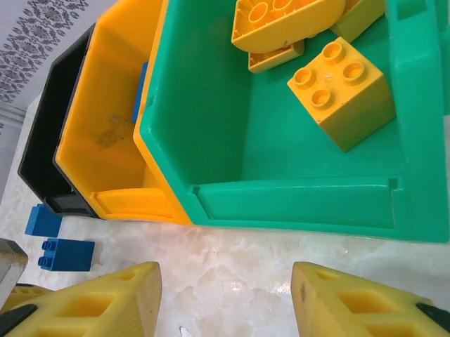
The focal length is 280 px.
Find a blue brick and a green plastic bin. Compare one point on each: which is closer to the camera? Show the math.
Blue brick: at (65, 255), depth ≈ 28.2 cm
Green plastic bin: at (246, 161), depth ≈ 18.8 cm
Compare the depths: 18.8 < 28.2
Closer to the camera: green plastic bin
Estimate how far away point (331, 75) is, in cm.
12.2
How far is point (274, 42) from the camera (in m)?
0.157
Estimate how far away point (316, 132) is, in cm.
16.2
